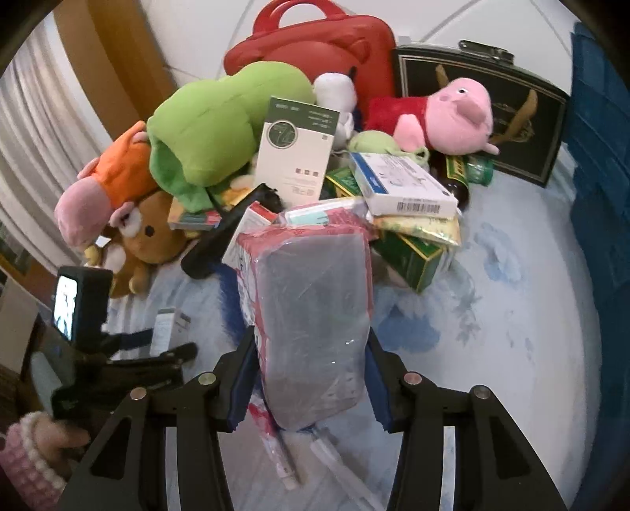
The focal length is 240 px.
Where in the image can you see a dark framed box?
(512, 117)

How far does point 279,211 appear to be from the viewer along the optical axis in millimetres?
245

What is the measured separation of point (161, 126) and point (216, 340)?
9.42 inches

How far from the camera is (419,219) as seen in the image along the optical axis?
169 millimetres

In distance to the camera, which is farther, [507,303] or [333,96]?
[333,96]

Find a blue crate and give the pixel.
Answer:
(598, 157)

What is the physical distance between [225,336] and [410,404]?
206 mm

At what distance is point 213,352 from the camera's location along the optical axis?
225mm

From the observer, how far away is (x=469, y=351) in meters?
0.170

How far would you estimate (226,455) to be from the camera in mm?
162

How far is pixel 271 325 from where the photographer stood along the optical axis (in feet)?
0.299

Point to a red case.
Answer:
(315,43)

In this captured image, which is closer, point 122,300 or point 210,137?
point 210,137

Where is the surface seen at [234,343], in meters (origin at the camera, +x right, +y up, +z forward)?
(-0.075, -0.075, 0.225)

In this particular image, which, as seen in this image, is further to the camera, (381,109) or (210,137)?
(381,109)

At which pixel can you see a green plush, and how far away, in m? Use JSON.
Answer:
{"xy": [221, 130], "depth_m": 0.207}

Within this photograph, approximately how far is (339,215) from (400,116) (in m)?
0.174

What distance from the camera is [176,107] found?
184mm

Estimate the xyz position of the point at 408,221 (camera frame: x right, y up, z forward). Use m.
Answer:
(0.073, 0.035, 0.169)

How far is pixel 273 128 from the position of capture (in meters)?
0.213

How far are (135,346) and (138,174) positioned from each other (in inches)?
8.27

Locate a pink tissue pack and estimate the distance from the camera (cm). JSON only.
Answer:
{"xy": [310, 314], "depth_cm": 9.4}

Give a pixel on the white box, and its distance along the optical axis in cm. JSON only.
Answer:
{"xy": [169, 326], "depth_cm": 22.1}
